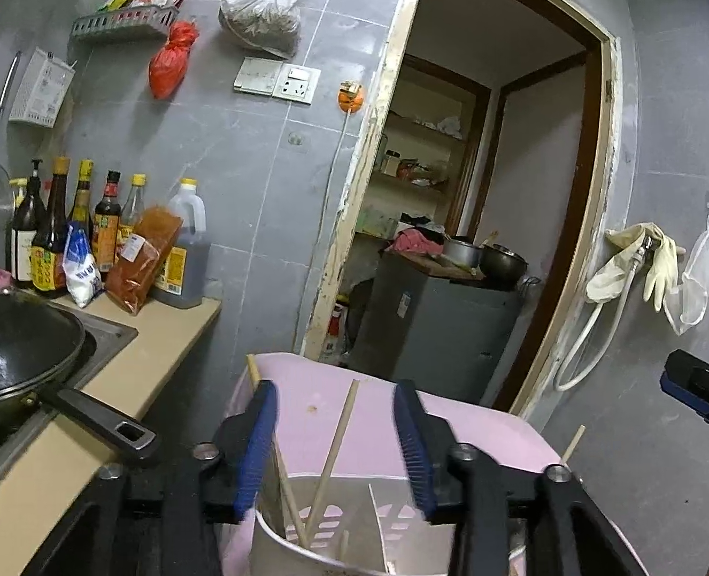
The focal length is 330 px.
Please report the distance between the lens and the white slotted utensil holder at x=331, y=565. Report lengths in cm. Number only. 11
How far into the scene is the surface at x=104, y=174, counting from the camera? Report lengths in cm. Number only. 56
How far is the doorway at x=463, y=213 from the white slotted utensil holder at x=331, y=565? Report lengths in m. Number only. 2.05
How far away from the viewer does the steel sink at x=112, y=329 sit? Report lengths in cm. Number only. 42
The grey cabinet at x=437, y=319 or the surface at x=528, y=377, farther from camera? grey cabinet at x=437, y=319
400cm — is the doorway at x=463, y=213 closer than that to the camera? yes
